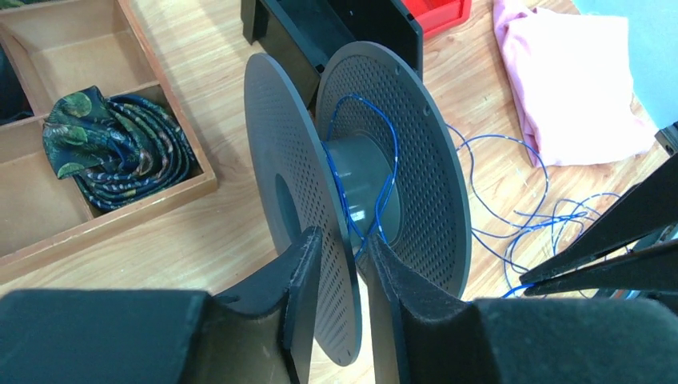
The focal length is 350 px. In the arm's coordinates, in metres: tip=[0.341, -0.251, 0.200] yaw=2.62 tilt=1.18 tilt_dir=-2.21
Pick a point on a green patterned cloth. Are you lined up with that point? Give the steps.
Green patterned cloth: at (113, 139)
Spot straight below the gripper: (343, 238)
Offset right in the image ≈ -0.136 m
Offset up in the image ≈ 0.076 m
Image right, in the arm's axes = (cos(yaw), sin(yaw)) = (cos(2.62), sin(2.62)) = (-0.867, 0.498)
Image up, in the arm's axes = (-sin(yaw), cos(yaw)) = (-0.498, -0.867)
Move = offset right · image right + offset up · image up = -0.136 · (-0.867, 0.498) + 0.076 · (-0.498, -0.867) = (0.080, -0.134) m
Goal = tip + move = (0.341, -0.251) + (0.080, -0.134) = (0.421, -0.385) m
Distance to move = √(0.080² + (-0.134)²) = 0.156 m
Lined up (within 0.02 m)? 0.156 ≥ 0.02, so no
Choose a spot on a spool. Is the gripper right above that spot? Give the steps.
Spool: at (424, 216)
Spot straight below the gripper: (343, 238)
Offset right in the image ≈ 0.054 m
Offset up in the image ≈ 0.019 m
Image right, in the arm's axes = (cos(yaw), sin(yaw)) = (cos(2.62), sin(2.62)) = (-0.867, 0.498)
Image up, in the arm's axes = (-sin(yaw), cos(yaw)) = (-0.498, -0.867)
Move = offset right · image right + offset up · image up = 0.054 · (-0.867, 0.498) + 0.019 · (-0.498, -0.867) = (-0.056, 0.010) m
Goal = tip + move = (0.341, -0.251) + (-0.056, 0.010) = (0.285, -0.241) m
Distance to move = √((-0.056)² + 0.010²) = 0.057 m
Lined up (within 0.02 m)? 0.057 ≥ 0.02, so no
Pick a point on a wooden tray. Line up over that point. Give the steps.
Wooden tray: at (76, 46)
Spot straight below the gripper: (343, 238)
Offset right in the image ≈ -0.201 m
Offset up in the image ≈ 0.181 m
Image right, in the arm's axes = (cos(yaw), sin(yaw)) = (cos(2.62), sin(2.62)) = (-0.867, 0.498)
Image up, in the arm's axes = (-sin(yaw), cos(yaw)) = (-0.498, -0.867)
Move = offset right · image right + offset up · image up = -0.201 · (-0.867, 0.498) + 0.181 · (-0.498, -0.867) = (0.084, -0.257) m
Goal = tip + move = (0.341, -0.251) + (0.084, -0.257) = (0.425, -0.508) m
Distance to move = √(0.084² + (-0.257)²) = 0.270 m
Lined up before moving (within 0.02 m)? 0.270 ≥ 0.02, so no
